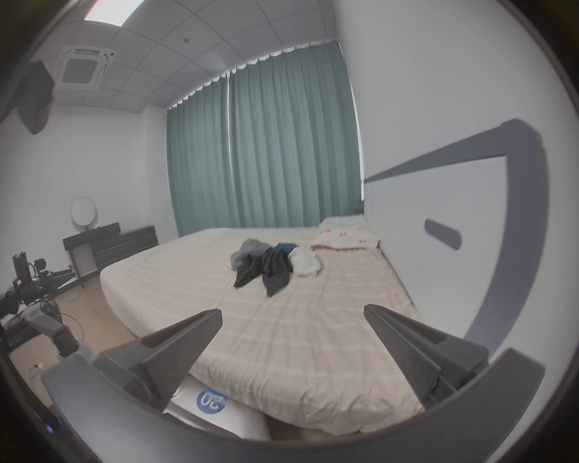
Quick one: depth of the spot at pixel (208, 208) (meters)? No need to be exact. Just the number.
2.39
Taking 0.9 m as the threshold, is the spot at pixel (211, 140) beyond it from the camera?
yes
What is the depth value of the spot at pixel (229, 351) (meters)? No need to be exact. Just the number.
0.33
Depth order question: does the spot at pixel (210, 357) come after the spot at pixel (167, 299) going away from the camera?
no
Tell me the distance between the spot at pixel (210, 357) and the spot at pixel (208, 208). Use meters. No need to be exact. Just the number.
2.47
Check whether the spot at pixel (232, 270) lies at a greater depth than the spot at pixel (154, 228).
no
The spot at pixel (229, 351) and the spot at pixel (232, 270): distance (meters)? No need to be exact. Just the number.
0.50
Kindly provide the distance between the spot at pixel (167, 299) and the spot at pixel (211, 140). Use meters. No need to be exact. Just the number.
2.38
